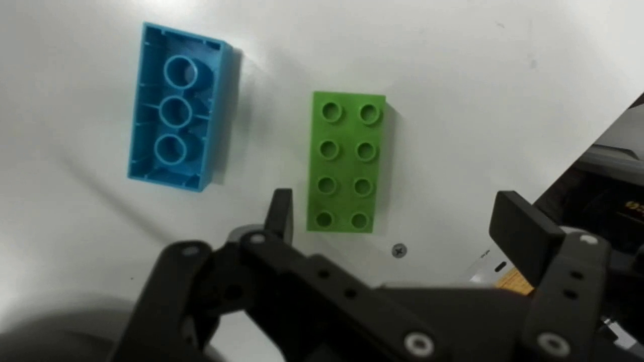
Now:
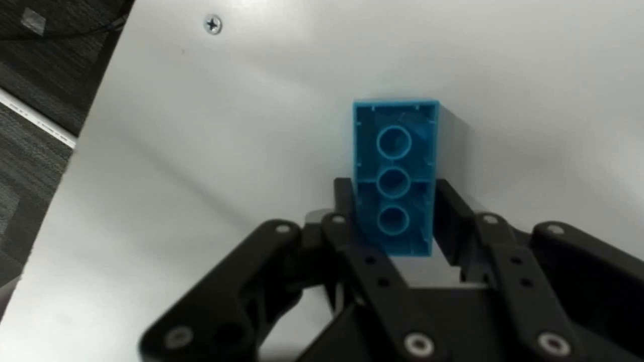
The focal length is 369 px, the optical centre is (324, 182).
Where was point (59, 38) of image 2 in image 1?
out of view
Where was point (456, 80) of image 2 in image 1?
[256, 30]
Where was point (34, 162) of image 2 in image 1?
out of view
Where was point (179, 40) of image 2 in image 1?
out of view
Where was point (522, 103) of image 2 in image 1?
[314, 58]
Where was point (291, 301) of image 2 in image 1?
on the gripper
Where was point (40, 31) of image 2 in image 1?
out of view
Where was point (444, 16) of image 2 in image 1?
out of view
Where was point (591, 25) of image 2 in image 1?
out of view
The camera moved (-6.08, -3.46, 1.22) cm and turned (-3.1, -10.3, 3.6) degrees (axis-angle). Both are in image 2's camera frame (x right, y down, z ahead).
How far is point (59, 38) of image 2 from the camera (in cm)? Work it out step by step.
In image 1: out of view, so can't triangulate
Estimated depth: about 97.8 cm
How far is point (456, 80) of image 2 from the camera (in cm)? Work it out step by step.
In image 1: (256, 30)
Lens distortion: small
With the camera's turn undone = (256, 30) rotated by (3.1, 10.3, -3.6) degrees = (312, 12)
Parallax in x = 312 - 456 = -144 px
Pixels from centre = 312 - 324 = -12 px
Depth = (focal length * move right - pixels from centre * move ahead) / parallax = (369 * (-6.08) - (-12) * 1.22) / (-144) = (-2243.52 - (-14.64)) / (-144) = -2228.88 / (-144) = 15.5 cm
